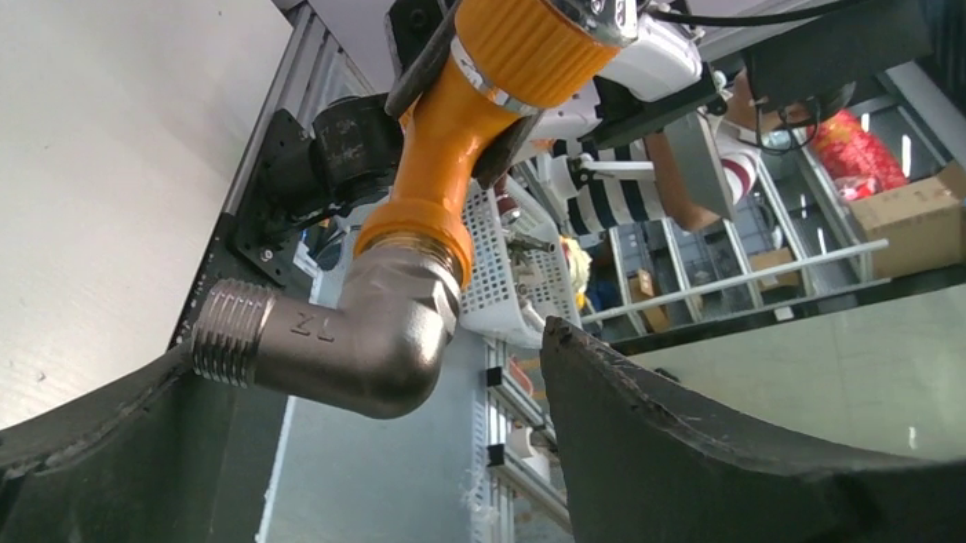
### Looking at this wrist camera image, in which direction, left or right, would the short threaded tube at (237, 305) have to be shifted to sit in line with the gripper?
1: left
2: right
2

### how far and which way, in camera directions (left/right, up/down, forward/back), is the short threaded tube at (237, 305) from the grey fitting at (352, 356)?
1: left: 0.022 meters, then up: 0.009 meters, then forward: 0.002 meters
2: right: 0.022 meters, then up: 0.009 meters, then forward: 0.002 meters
1

